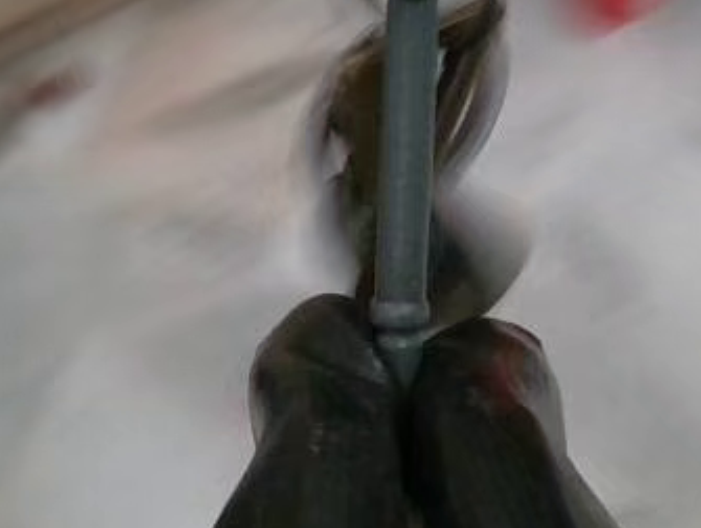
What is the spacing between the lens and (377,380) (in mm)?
82

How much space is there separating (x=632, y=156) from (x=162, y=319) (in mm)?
514

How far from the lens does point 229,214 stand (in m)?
0.94

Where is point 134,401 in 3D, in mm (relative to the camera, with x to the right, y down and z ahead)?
(-229, 144, 887)

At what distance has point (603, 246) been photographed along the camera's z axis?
0.82 meters

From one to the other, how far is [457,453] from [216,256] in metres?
0.87

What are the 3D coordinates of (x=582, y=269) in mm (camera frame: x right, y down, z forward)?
(221, 5, 822)

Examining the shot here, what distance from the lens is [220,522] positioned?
0.215 ft

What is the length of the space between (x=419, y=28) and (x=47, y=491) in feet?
2.94

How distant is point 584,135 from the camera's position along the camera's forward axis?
0.87 metres

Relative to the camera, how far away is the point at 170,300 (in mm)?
926

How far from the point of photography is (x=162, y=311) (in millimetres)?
922

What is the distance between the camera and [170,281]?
0.94m

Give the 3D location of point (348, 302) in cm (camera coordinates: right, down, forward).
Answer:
(0.0, 0.4, 9.4)

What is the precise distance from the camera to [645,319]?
79.5cm
